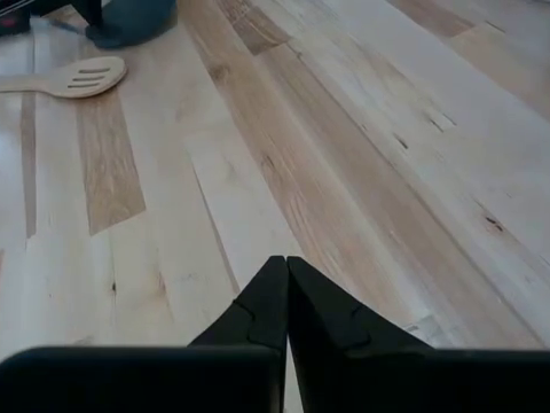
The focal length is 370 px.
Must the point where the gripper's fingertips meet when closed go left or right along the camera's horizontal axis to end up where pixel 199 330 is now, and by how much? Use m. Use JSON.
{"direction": "left", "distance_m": 0.047}

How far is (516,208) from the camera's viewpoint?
0.217 metres

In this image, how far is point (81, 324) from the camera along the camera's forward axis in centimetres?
22.8

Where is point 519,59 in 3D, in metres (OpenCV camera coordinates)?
(0.174, -0.105, 0.276)

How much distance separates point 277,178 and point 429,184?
0.096 meters

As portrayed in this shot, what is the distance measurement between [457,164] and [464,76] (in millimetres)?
82

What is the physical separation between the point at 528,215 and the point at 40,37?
0.549 m

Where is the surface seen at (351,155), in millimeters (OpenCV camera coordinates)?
(52, -35, 259)

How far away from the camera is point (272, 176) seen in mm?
263

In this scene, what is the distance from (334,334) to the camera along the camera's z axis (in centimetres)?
6.2

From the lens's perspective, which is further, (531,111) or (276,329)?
(531,111)

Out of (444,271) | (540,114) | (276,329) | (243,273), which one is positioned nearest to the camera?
(276,329)

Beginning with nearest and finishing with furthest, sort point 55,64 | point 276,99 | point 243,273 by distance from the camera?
point 243,273 → point 276,99 → point 55,64

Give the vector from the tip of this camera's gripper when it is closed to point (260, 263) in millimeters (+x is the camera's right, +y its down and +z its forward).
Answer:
(-13, 16, 118)

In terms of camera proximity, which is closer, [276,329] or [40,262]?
[276,329]

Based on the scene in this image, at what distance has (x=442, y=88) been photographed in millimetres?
275

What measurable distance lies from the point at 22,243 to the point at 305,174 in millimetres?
222

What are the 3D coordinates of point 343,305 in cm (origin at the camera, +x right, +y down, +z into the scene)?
(1.3, 1.9, 7.2)

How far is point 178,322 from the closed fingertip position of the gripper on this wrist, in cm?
13.3

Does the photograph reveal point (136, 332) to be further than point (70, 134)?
No

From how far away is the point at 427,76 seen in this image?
28.5 centimetres

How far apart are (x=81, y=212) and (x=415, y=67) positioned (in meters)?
0.281

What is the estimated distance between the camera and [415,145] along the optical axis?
254 mm

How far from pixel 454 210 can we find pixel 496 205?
23 mm

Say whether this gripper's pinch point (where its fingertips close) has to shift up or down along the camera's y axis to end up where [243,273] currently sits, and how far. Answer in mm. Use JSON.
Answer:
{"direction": "down", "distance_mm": 22}

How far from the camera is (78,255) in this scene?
0.258m

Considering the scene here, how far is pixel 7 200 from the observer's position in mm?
304
